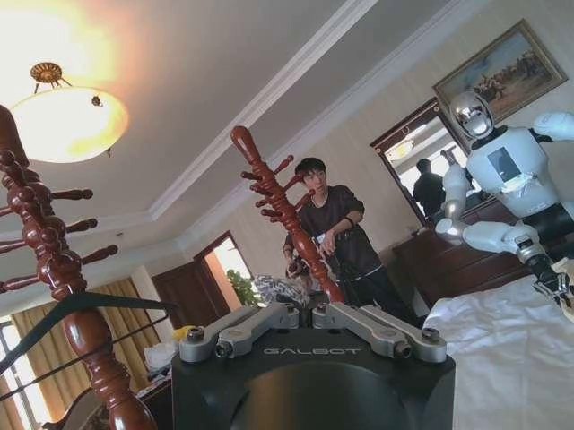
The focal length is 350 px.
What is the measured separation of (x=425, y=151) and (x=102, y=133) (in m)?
2.78

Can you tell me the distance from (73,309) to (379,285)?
1.96 metres

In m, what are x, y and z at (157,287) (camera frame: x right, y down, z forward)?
(-1.761, 0.972, 4.922)

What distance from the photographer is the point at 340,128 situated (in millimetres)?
3850

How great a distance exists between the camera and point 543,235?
157.1 cm

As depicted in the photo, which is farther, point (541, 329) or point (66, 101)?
point (66, 101)

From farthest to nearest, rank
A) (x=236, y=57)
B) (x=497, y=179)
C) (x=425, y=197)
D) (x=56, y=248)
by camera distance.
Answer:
(x=425, y=197) → (x=236, y=57) → (x=497, y=179) → (x=56, y=248)

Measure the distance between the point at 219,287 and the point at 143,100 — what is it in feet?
11.78

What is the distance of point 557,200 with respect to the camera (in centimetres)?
153.0

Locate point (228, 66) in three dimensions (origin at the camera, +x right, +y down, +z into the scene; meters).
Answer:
(-0.401, -1.109, 2.563)

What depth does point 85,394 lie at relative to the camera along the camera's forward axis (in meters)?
3.85

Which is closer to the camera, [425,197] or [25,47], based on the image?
[25,47]

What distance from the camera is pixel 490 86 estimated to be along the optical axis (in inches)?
118.91

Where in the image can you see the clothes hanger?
[80,305]

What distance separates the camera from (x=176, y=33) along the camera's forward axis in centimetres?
204.0

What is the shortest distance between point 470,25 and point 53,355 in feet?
18.07

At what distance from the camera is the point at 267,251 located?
15.499 feet

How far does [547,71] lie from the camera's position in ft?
9.16
